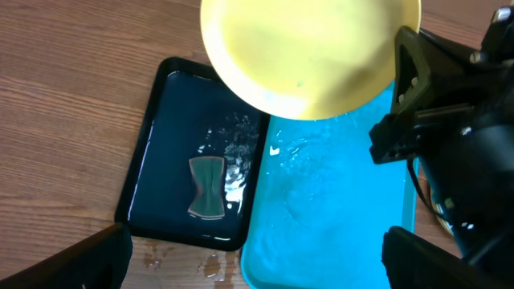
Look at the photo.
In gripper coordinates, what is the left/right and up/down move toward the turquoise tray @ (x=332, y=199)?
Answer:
5.2 inches right and 8.5 inches down
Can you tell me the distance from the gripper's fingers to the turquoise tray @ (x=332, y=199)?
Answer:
15.4 inches
